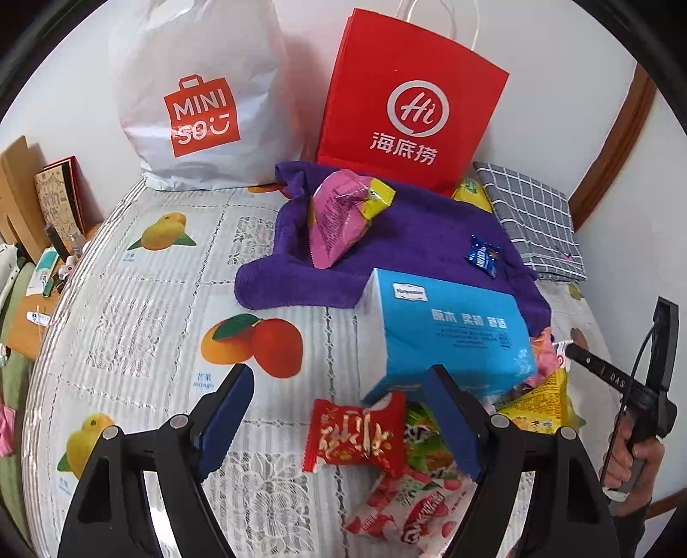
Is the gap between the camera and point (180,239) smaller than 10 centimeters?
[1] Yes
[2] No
2
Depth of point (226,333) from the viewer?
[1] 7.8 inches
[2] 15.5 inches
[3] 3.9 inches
1
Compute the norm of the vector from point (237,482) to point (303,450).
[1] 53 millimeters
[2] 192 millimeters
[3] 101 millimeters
1
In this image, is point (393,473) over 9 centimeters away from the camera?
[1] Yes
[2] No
1
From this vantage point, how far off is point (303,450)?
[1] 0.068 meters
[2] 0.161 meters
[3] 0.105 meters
2
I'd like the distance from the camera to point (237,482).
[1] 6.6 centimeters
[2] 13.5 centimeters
2
